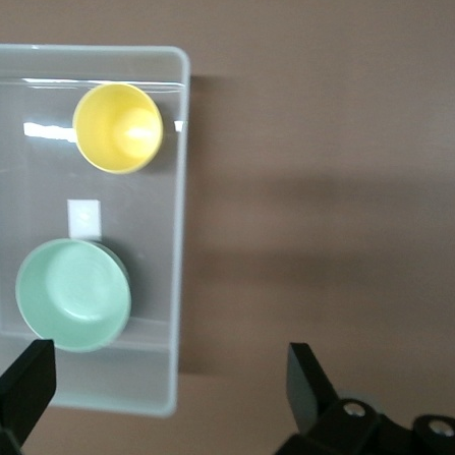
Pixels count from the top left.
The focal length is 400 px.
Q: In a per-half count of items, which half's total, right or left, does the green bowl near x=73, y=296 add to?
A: left
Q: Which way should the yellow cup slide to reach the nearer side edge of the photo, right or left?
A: left
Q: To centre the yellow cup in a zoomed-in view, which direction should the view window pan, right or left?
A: left
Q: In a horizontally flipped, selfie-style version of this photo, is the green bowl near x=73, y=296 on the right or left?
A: right
